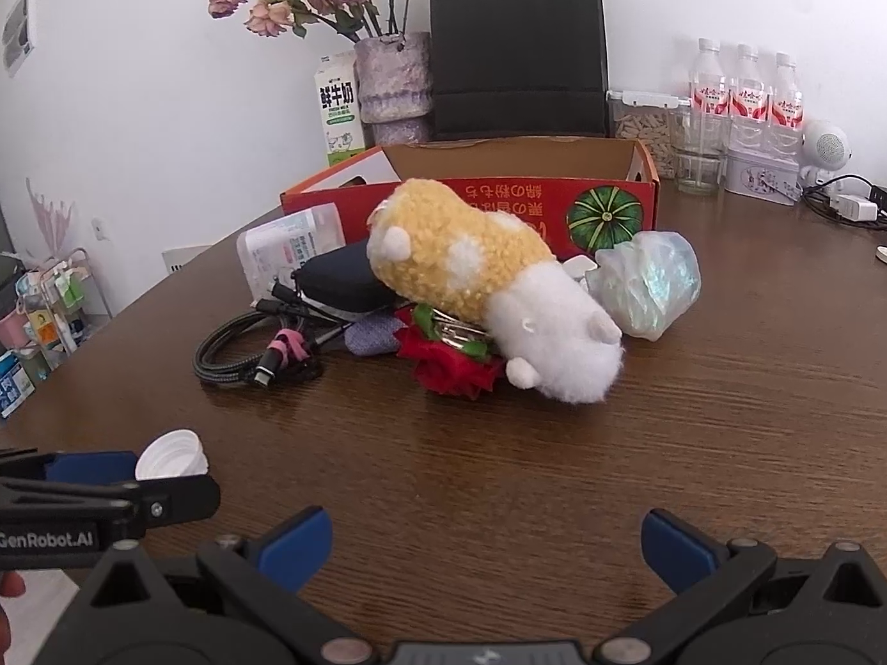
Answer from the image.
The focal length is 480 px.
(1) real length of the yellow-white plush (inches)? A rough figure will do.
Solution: 5
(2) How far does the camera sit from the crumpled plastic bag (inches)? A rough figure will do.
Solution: 10
